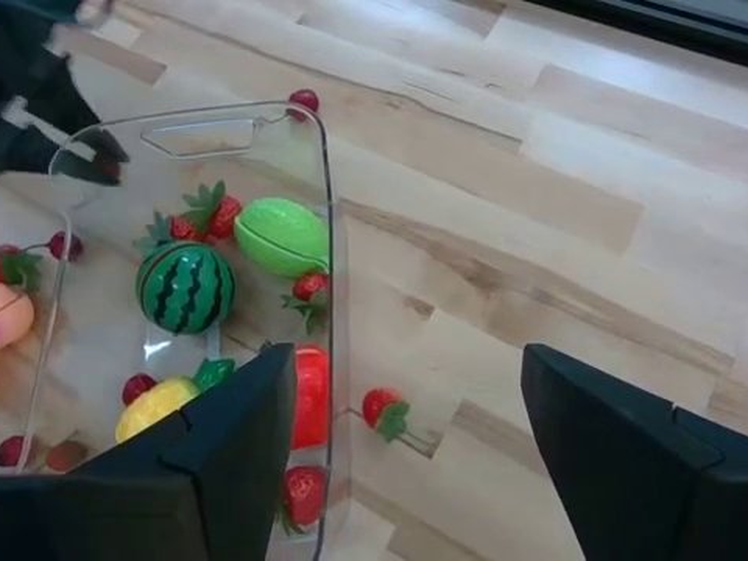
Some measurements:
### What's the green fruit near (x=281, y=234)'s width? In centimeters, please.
about 6.1 cm

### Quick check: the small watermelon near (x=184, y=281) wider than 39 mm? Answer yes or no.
yes

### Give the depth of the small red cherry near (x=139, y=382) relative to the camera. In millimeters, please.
about 337 mm

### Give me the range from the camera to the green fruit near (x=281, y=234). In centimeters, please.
about 33.2 cm

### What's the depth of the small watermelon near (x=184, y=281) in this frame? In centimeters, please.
about 31.7 cm

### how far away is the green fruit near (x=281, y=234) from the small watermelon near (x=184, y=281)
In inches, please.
about 2.6 in

